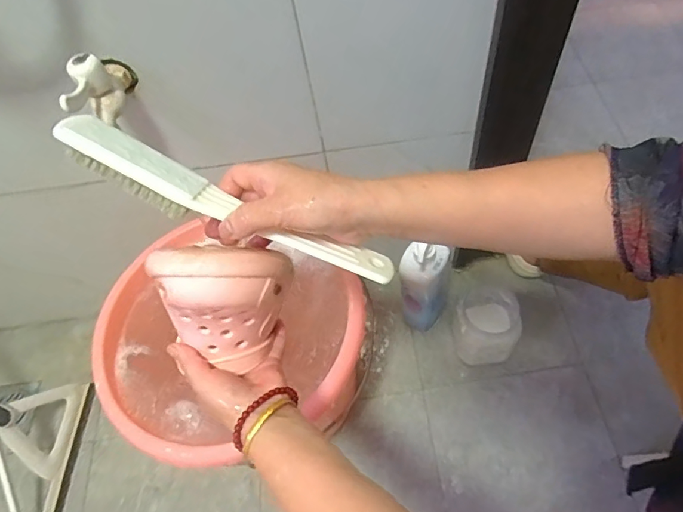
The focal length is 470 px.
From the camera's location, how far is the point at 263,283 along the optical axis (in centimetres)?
38.9

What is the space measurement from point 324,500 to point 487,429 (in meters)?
0.589

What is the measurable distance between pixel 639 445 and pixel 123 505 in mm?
895

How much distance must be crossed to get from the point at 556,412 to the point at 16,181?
3.023 feet

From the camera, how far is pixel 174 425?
0.571 m

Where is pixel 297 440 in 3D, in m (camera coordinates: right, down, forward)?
(-0.034, 0.143, 0.370)

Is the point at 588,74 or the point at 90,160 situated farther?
the point at 588,74

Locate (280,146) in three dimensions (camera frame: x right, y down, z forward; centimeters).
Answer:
(-8.3, -15.0, 65.4)

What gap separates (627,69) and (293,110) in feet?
3.634

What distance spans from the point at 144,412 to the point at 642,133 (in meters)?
1.278

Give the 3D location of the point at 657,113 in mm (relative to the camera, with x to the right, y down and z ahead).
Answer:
(841, -381, 1187)

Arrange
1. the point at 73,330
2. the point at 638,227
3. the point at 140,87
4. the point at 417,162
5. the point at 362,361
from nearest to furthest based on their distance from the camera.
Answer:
the point at 638,227 → the point at 140,87 → the point at 417,162 → the point at 362,361 → the point at 73,330

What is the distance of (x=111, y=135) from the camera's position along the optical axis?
0.347m

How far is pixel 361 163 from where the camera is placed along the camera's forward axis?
70.1cm

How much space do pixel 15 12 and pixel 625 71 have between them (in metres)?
1.359

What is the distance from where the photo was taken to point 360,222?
13.08 inches

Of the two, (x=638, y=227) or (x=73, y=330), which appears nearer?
(x=638, y=227)

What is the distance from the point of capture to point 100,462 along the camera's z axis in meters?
0.931

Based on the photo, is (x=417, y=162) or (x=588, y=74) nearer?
(x=417, y=162)

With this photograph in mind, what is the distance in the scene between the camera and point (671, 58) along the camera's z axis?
124.4 centimetres

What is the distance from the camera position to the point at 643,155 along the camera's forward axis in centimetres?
29.2

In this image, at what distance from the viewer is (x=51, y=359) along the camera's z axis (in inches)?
40.34

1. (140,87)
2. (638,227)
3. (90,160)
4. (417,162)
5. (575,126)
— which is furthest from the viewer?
(575,126)
